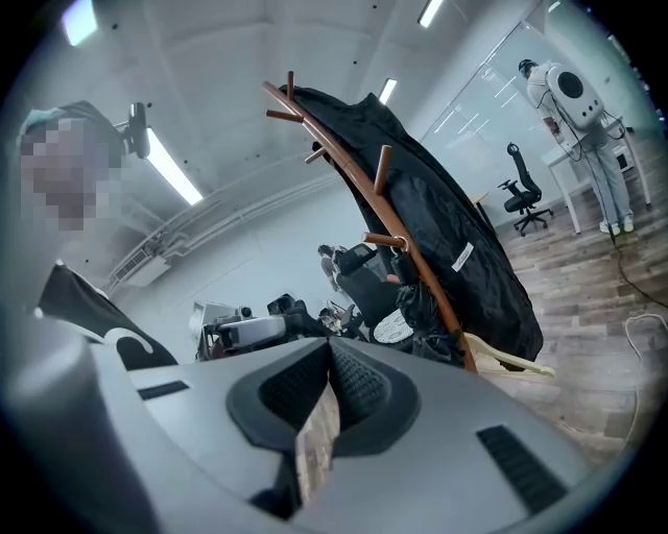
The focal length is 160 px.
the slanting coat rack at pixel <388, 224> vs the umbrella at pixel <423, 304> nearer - The umbrella.
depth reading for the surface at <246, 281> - 283.6 cm.
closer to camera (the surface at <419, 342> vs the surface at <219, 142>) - The surface at <419, 342>.
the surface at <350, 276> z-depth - 149.5 cm.
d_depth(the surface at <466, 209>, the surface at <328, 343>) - 14.3 cm.
